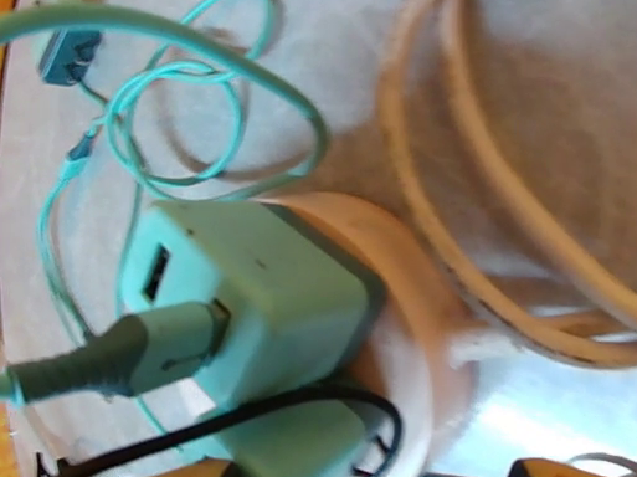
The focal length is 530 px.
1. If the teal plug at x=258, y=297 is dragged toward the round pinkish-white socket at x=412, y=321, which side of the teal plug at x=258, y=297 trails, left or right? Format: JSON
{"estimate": "left"}
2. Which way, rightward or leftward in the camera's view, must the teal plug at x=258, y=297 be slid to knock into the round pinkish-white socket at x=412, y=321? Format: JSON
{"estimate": "rightward"}
